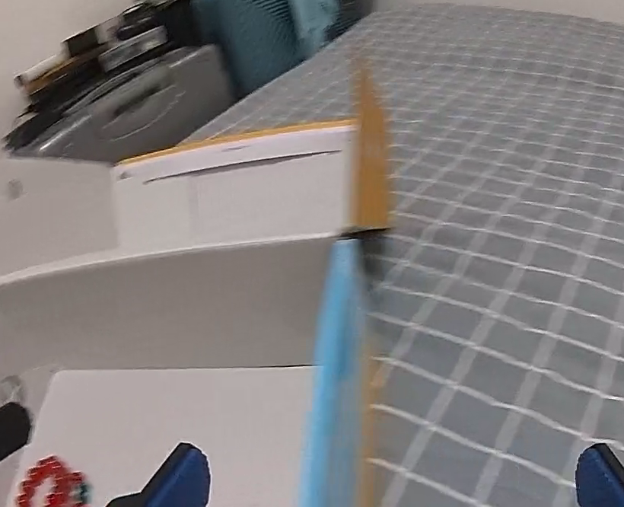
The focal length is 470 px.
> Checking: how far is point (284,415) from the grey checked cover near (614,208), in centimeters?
Approx. 39.8 cm.
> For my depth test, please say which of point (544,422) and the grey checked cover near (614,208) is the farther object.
The grey checked cover near (614,208).
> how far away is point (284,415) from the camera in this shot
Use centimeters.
Approx. 32.4 cm.
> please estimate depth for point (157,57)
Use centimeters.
Approx. 91.7 cm.
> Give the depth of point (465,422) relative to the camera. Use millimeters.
Approx. 280 mm.
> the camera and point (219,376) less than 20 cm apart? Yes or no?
No.
